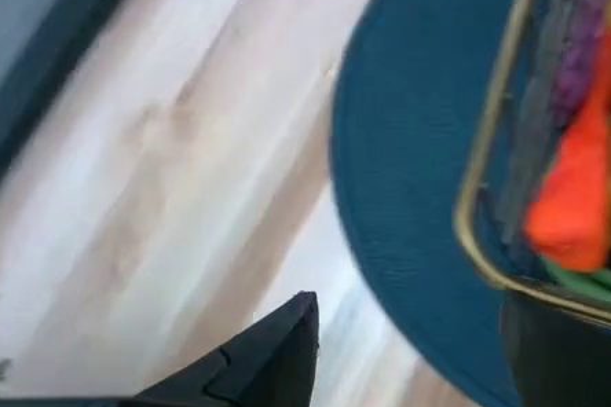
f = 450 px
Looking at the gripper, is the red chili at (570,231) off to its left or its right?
right
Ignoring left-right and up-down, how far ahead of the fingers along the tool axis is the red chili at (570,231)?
7.4 cm
